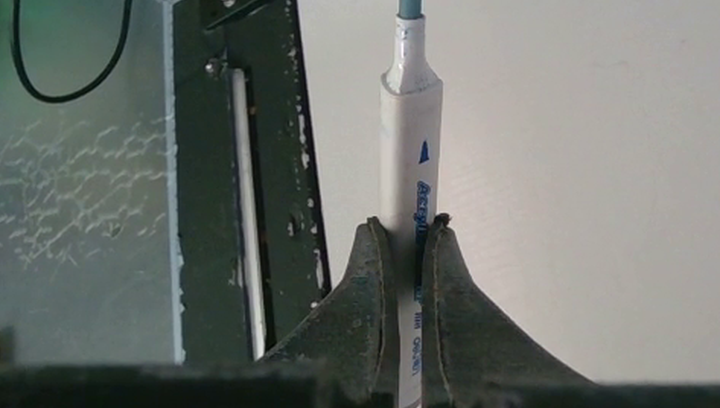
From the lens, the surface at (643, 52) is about 32.0cm away.
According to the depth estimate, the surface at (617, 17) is 33.2cm from the camera.
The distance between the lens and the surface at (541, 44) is 35.5cm.
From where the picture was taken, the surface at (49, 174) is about 60.1cm away.
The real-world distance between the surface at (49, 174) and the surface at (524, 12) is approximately 44.3cm.
